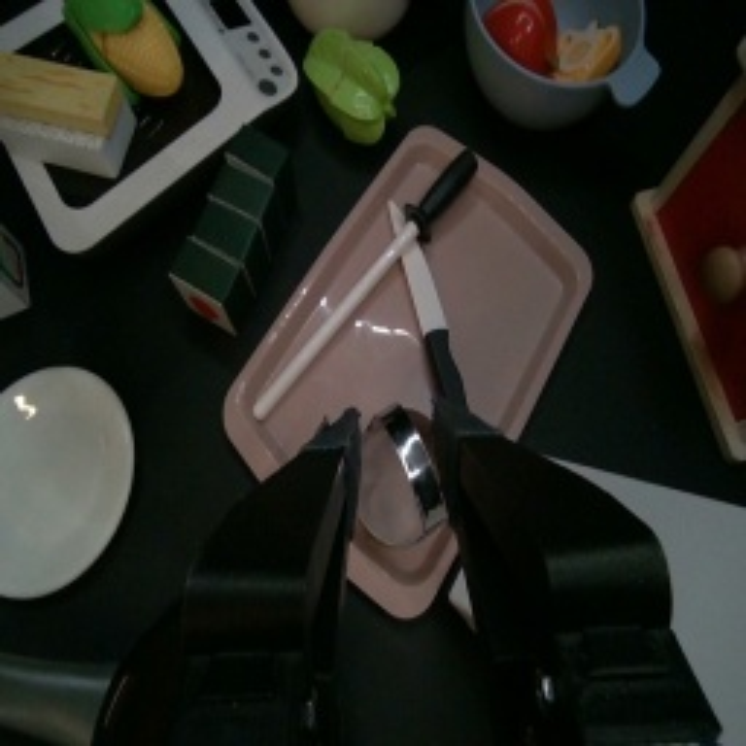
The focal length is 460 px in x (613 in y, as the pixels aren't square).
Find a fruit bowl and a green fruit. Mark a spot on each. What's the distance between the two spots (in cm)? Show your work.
Fruit bowl: pixel (555, 36), depth ≈ 31.5 cm
Green fruit: pixel (356, 83), depth ≈ 31.1 cm
Offset in the image plane ≈ 14.0 cm
Depth offset = 31.5 − 31.1 = 0.4 cm
Distance = √(offset in the image plane² + depth offset²) = √(14.0² + 0.4²) = 14.0 cm
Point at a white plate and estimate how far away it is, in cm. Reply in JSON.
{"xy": [59, 438], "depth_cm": 27.2}
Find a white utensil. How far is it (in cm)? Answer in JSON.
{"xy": [345, 316], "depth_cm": 29.4}
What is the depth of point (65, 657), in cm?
24.3
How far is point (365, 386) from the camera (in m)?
0.289
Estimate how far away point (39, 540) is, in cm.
25.6
